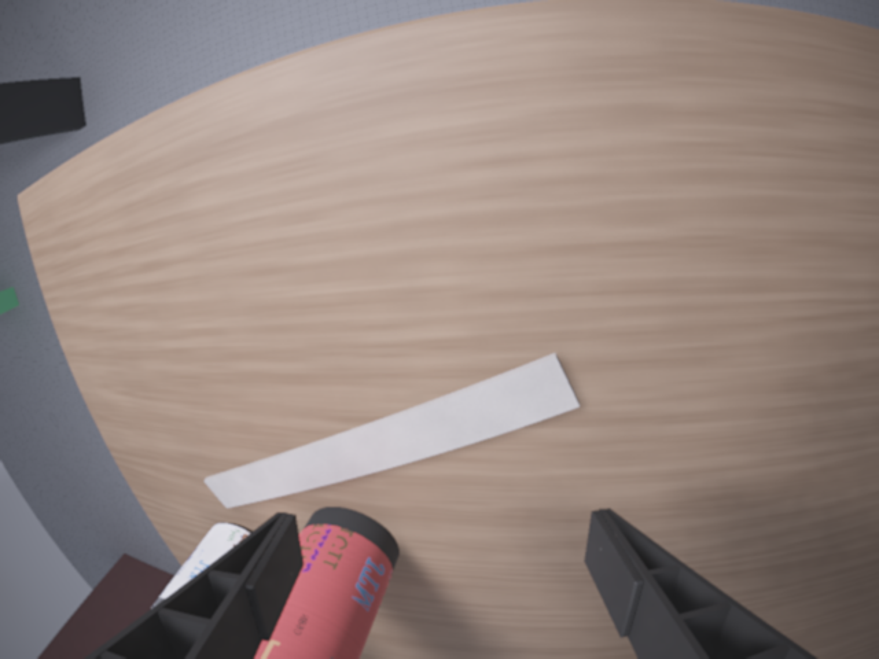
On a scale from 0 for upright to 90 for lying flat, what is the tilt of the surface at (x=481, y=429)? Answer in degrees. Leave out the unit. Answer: 90
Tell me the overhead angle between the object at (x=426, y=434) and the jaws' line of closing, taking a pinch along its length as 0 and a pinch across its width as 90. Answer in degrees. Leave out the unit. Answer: 29
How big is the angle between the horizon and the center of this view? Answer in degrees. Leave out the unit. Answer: 63
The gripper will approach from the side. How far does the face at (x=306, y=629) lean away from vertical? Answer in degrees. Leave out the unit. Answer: 0
